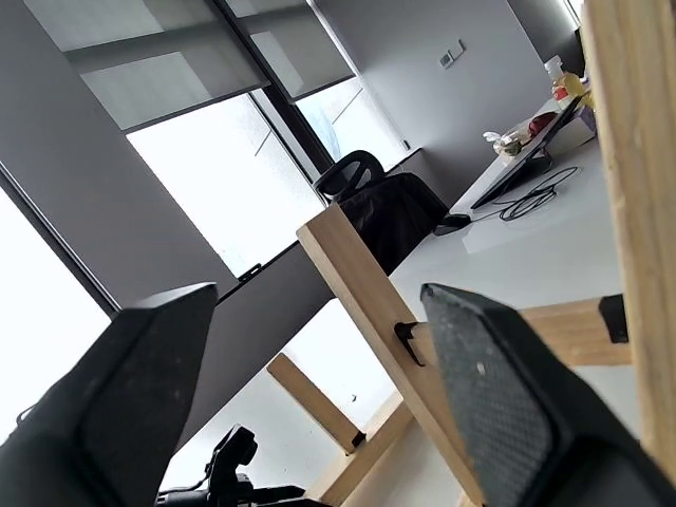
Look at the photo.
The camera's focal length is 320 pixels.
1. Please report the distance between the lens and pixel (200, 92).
1733 mm.
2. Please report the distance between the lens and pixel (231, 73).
1859 mm.
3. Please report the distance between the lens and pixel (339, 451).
372 mm.
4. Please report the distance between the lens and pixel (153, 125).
1637 mm.
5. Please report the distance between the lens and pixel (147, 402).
68 mm.
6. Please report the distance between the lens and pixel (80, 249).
1250 mm.
